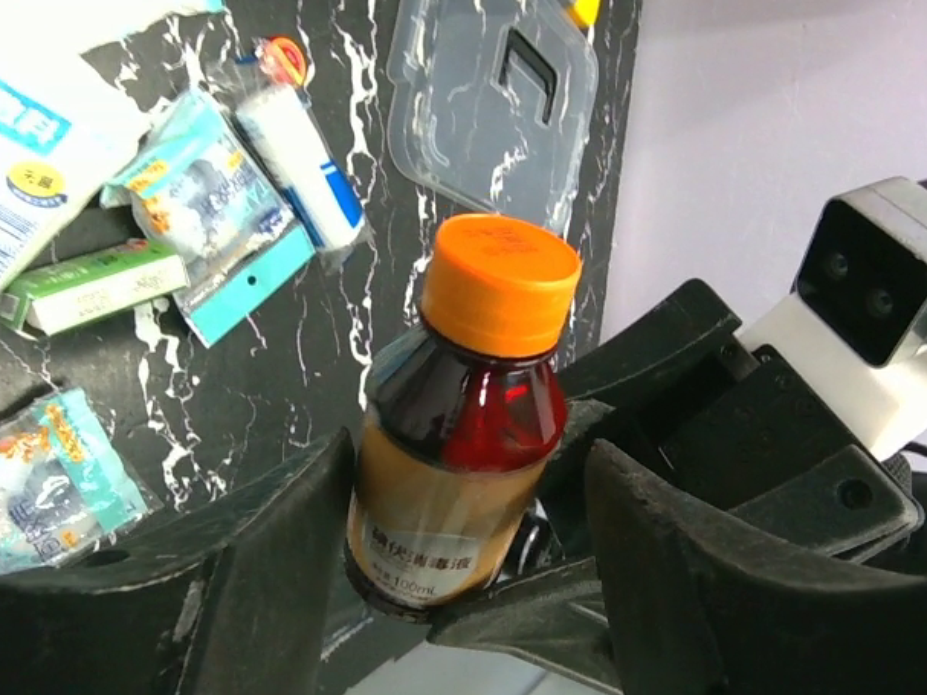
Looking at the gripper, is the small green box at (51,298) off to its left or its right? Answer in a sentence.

The side of the gripper that the small green box at (51,298) is on is the left.

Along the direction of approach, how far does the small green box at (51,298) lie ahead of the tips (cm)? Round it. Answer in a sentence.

The along-axis distance from the fingertips to the small green box at (51,298) works out to 7 centimetres.

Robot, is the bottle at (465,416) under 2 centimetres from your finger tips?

No.

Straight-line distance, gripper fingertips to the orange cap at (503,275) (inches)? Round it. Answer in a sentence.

From the end effector fingertips to the orange cap at (503,275) it is 2 inches.

